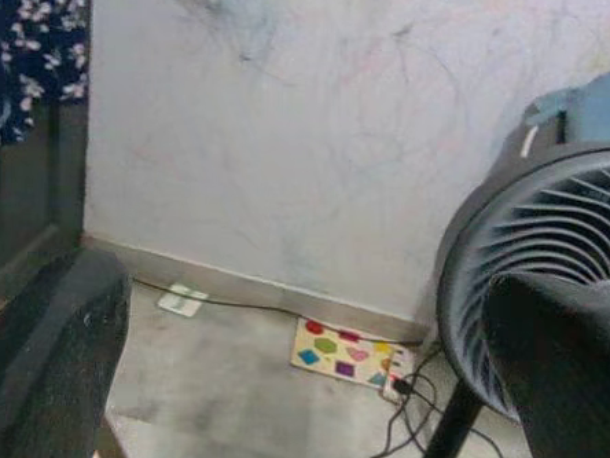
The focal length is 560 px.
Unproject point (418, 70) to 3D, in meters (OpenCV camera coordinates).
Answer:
(0.226, -0.318, 1.164)

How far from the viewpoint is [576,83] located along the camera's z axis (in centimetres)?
115.2

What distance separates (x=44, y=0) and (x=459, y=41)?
29.94 inches

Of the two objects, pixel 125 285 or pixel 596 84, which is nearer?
pixel 125 285

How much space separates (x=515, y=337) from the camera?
0.094 m

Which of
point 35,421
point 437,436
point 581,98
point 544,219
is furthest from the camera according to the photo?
point 581,98

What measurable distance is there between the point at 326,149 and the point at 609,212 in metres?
0.827

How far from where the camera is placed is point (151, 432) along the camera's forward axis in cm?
100.1

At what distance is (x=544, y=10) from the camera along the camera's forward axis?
1104 millimetres

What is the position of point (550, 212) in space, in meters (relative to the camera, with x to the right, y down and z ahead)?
(0.192, -0.012, 0.453)

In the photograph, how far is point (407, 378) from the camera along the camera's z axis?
1291 mm

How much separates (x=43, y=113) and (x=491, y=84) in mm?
889

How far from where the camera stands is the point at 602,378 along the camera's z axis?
2.80 inches

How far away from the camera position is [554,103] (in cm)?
112.9

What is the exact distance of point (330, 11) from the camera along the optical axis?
113.1cm

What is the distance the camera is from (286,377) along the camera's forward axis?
121.2cm

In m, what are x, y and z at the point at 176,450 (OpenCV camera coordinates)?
(-0.233, 0.400, 0.984)

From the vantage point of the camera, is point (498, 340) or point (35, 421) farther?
point (498, 340)

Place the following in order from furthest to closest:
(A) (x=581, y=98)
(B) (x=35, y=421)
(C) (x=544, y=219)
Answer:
(A) (x=581, y=98), (C) (x=544, y=219), (B) (x=35, y=421)

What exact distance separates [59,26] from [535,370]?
1001mm

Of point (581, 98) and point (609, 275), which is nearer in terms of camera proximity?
point (609, 275)

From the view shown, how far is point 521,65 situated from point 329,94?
38.2 centimetres
